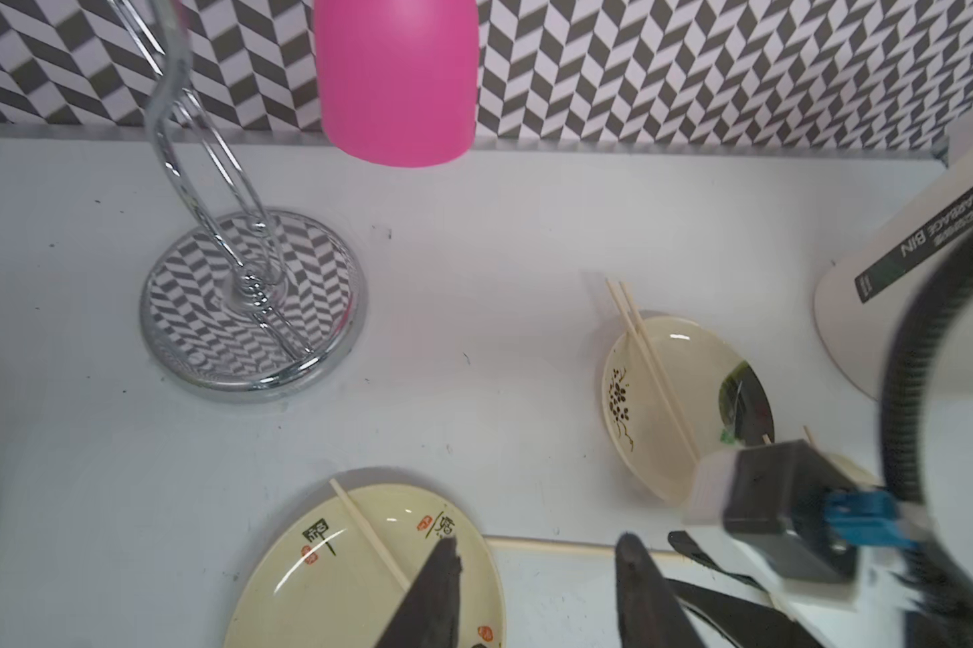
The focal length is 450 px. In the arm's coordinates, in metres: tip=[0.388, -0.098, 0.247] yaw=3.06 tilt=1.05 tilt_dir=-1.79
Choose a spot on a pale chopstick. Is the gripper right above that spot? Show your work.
Pale chopstick: pixel (644, 342)
Spot straight below the gripper: (438, 584)
Gap right in the image ≈ 0.170 m
Gap up in the image ≈ 0.175 m
Image right, in the arm's axes = (cos(yaw), sin(yaw)) = (cos(3.06), sin(3.06)) = (-0.997, 0.082)
Image up, in the arm's axes = (-sin(yaw), cos(yaw)) = (-0.082, -0.997)
Move = gap right * image right + gap up * image up = 0.170 * (-0.997, 0.082) + 0.175 * (-0.082, -0.997) = (-0.184, -0.161) m
Goal = tip + move = (0.388, -0.098) + (-0.184, -0.161) = (0.204, -0.259) m
Length of the move = sqrt((-0.184)^2 + (-0.161)^2) = 0.244 m
Lined up (within 0.02 m)? 0.244 >= 0.02, so no
